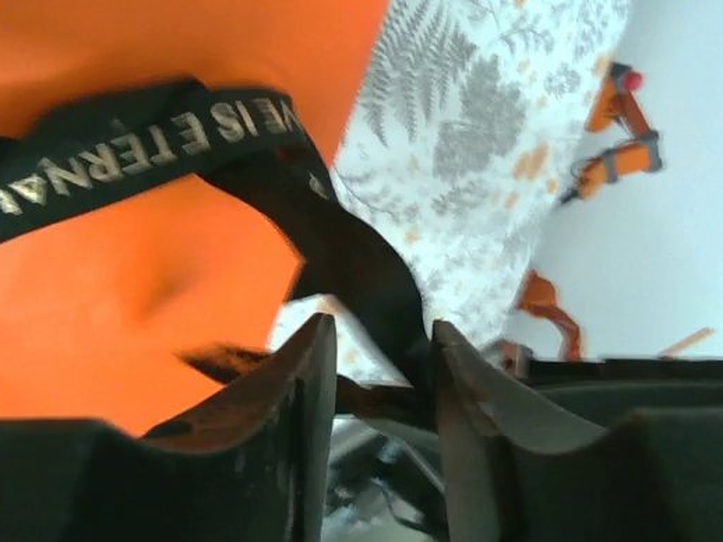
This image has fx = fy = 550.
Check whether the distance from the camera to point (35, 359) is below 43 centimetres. Yes.
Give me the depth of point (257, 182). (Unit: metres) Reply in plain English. Point (257, 182) has a depth from the camera of 0.182 metres.
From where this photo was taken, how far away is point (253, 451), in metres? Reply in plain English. Point (253, 451) has a depth from the camera of 0.071 metres.
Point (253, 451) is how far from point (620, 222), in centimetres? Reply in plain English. Point (620, 222) and point (253, 451) sit about 75.5 centimetres from each other.
